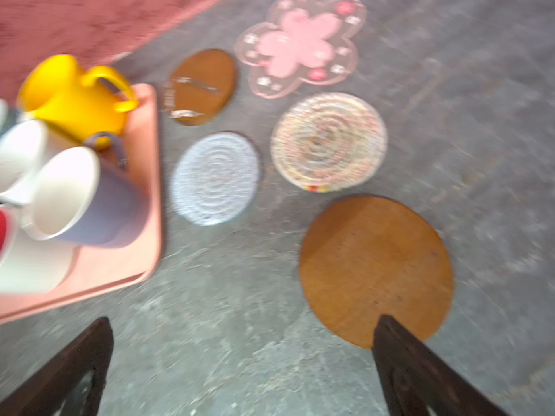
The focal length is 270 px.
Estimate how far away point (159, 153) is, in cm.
35.3
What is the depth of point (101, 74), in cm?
31.4
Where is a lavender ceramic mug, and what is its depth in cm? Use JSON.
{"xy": [88, 207], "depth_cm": 24.0}
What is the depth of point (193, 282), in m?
0.272
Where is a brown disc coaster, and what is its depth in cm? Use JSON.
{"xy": [375, 263], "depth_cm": 21.3}
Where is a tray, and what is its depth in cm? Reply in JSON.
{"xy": [107, 270], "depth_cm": 31.2}
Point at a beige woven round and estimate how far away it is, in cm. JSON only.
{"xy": [329, 134], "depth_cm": 27.0}
